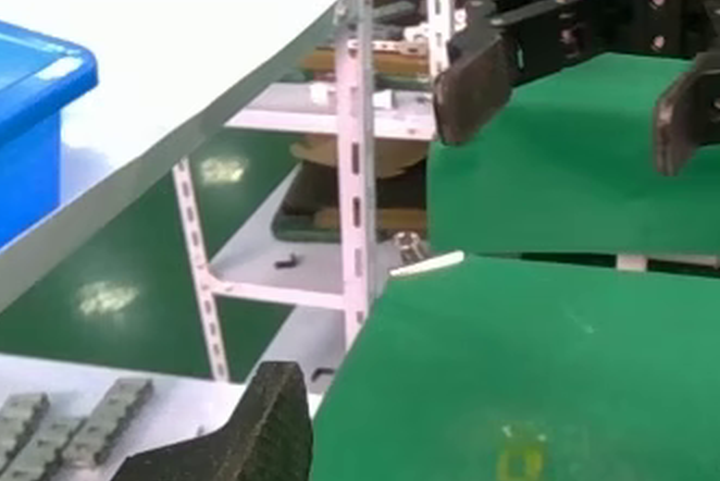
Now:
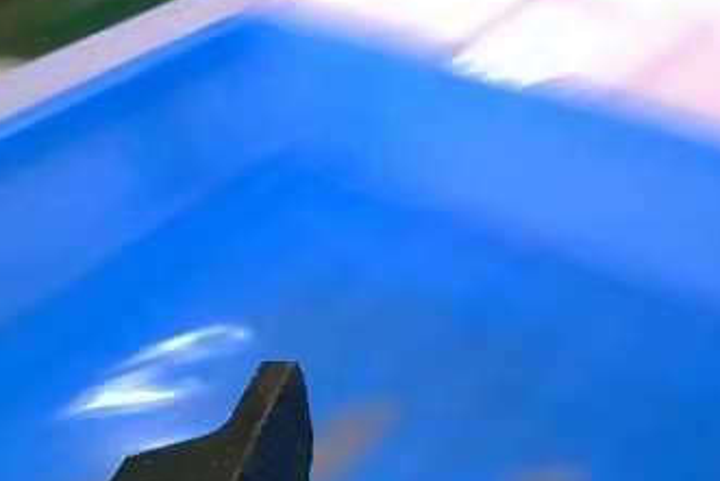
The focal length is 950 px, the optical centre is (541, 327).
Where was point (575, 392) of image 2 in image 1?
out of view
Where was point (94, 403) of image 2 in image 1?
out of view
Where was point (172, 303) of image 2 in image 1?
out of view
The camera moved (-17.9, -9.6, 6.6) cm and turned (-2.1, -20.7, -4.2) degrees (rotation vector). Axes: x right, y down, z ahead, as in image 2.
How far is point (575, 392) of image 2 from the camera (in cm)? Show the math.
Same point in image 1: out of view, so can't triangulate
Depth ~ 35.5 cm
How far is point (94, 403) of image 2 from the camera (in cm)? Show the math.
Same point in image 1: out of view, so can't triangulate
Depth ~ 36.2 cm
